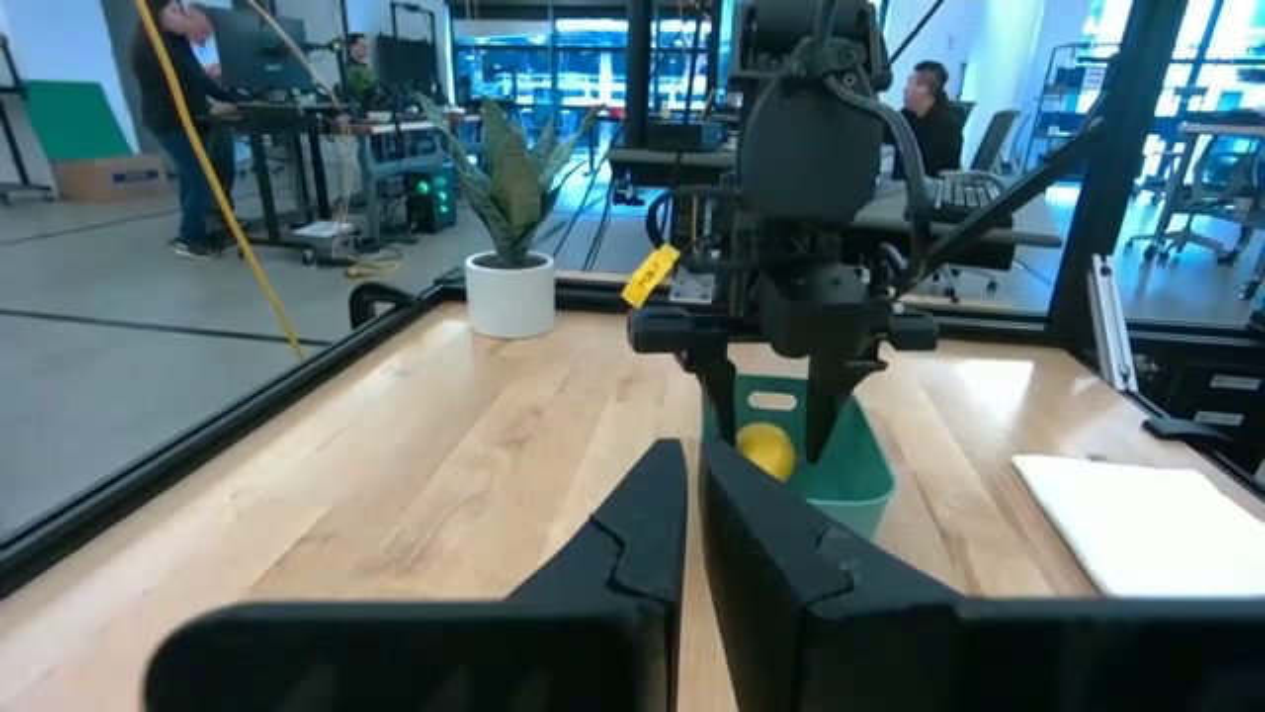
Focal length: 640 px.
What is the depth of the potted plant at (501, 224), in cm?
63.4
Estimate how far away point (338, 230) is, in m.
4.066
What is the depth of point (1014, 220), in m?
0.949
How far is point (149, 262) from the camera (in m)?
3.896
